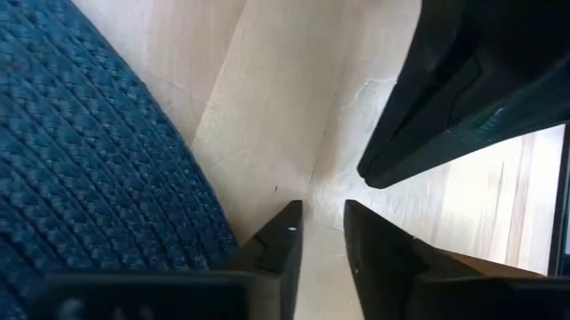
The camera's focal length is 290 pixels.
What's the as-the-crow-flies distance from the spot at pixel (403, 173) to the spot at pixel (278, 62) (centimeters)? approximately 6.3cm
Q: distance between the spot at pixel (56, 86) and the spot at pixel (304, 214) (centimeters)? approximately 8.4cm
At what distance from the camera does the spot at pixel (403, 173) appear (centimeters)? approximately 11.1cm
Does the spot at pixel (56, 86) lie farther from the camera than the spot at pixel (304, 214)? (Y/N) N
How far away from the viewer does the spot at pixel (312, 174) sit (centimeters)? approximately 11.3cm
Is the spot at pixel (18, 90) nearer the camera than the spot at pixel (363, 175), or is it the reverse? the spot at pixel (18, 90)
